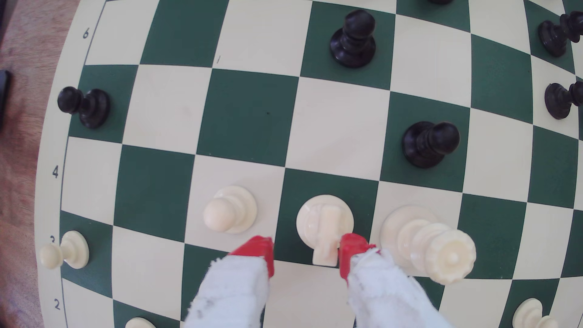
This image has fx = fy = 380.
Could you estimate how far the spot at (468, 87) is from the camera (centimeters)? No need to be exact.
15
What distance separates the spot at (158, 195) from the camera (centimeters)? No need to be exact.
15
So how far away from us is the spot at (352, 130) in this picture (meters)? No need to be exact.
0.15
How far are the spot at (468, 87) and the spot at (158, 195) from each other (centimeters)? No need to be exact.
14
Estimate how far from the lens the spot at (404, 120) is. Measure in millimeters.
146
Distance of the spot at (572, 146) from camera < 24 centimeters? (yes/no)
yes
